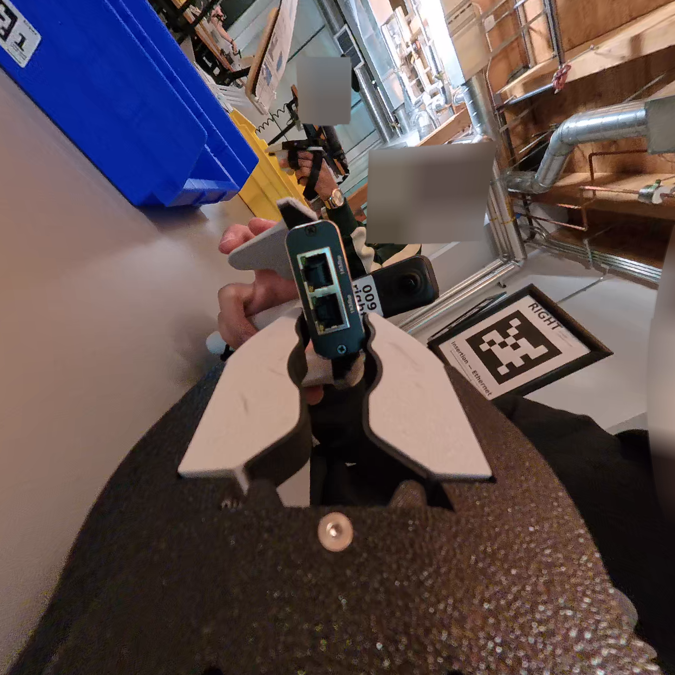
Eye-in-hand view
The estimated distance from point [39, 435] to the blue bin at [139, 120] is 25.3 cm.
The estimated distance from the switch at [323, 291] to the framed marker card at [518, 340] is 75.4 cm.
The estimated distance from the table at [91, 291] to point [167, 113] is 16.2 cm.
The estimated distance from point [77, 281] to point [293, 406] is 19.4 cm.
